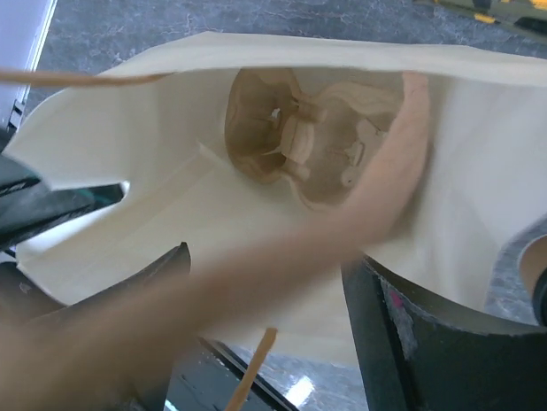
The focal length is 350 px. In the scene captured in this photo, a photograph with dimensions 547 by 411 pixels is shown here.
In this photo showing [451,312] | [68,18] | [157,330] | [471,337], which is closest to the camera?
[471,337]

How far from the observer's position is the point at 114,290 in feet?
0.309

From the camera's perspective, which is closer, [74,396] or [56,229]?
[74,396]

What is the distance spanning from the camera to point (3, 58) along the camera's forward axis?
506 millimetres

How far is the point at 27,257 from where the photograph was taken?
0.554 ft

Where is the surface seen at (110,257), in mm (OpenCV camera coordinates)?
(-89, 28, 186)

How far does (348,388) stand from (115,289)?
38.0 centimetres

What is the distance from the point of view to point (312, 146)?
0.311m

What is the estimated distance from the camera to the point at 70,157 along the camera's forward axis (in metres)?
0.155

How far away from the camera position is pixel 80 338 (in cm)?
6.5

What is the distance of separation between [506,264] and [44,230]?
1.207 feet

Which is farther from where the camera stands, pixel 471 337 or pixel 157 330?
pixel 157 330

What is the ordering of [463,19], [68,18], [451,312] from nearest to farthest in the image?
[451,312], [463,19], [68,18]

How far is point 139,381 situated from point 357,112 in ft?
0.876

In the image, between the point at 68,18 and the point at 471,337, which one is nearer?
the point at 471,337

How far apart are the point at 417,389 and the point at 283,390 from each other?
0.402m

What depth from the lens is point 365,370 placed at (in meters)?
0.114

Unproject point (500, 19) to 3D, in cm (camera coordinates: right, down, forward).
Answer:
(18.4, -15.1, 28.0)

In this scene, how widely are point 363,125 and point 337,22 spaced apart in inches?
4.68

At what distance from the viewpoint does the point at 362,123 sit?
30.0cm

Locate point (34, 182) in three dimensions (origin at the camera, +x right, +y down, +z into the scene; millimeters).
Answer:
(-111, -10, 158)

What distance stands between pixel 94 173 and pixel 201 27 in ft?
0.962

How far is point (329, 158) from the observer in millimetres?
310
